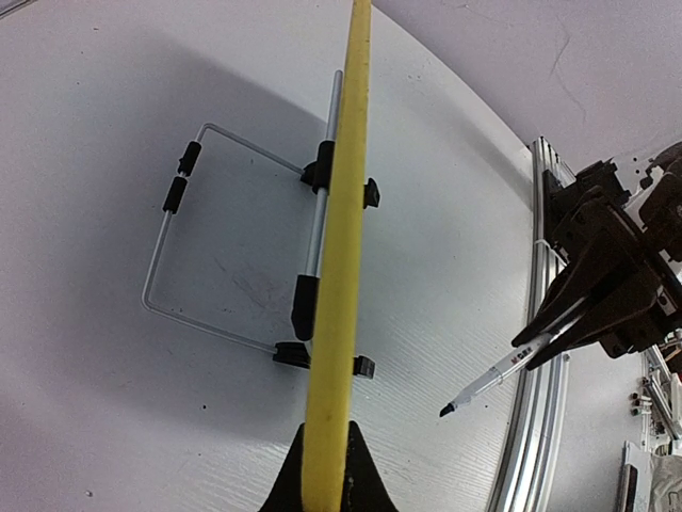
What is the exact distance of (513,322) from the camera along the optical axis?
0.401 m

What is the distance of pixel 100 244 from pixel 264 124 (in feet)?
0.609

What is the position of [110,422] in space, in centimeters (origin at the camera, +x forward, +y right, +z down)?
(17.6, -13.6, 10.6)

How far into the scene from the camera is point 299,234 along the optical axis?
0.299 metres

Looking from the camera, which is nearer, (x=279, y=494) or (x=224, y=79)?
(x=279, y=494)

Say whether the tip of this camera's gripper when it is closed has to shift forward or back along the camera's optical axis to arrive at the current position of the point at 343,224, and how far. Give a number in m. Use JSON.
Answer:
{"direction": "back", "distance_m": 0.035}

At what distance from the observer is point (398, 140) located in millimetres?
417

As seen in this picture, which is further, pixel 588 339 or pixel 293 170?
pixel 293 170

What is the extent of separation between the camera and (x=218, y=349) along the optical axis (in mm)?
231

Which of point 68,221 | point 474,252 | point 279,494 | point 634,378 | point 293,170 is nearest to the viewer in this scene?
point 279,494

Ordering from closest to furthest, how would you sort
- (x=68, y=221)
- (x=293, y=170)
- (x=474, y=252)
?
(x=68, y=221), (x=293, y=170), (x=474, y=252)

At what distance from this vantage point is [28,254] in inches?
7.24

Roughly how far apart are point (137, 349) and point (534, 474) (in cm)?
41.7

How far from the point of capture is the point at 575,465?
1.179ft

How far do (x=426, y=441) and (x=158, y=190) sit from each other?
0.990 ft

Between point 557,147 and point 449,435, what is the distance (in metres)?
0.671

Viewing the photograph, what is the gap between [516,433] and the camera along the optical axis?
330 mm

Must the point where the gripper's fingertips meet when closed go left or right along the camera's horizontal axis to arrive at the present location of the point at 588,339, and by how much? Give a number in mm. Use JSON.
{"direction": "right", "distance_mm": 159}

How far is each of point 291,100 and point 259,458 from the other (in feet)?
1.072

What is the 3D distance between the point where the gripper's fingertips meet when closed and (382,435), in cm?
19.8

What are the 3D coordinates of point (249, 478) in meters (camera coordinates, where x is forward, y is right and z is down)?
(0.204, -0.054, 0.152)

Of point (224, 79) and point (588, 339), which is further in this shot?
point (224, 79)

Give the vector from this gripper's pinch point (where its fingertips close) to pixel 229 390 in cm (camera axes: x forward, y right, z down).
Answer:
(12.9, -6.8, 4.2)

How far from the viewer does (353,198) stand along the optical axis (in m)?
0.061

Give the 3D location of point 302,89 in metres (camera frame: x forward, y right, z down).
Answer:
(0.370, -0.032, -0.175)

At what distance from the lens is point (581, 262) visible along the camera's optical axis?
0.166 m

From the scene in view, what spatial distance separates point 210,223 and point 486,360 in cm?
30.6
